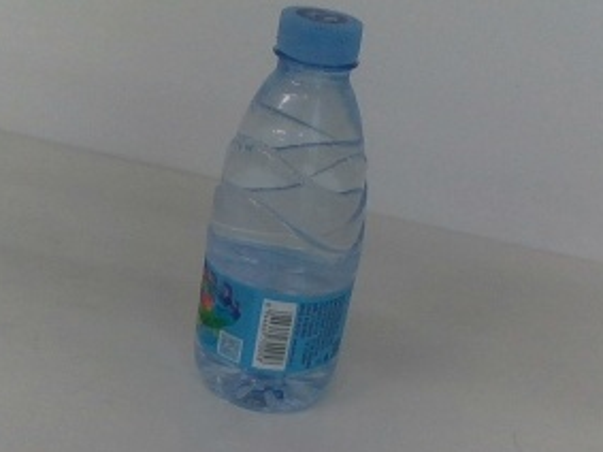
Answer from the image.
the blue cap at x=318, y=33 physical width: 3cm
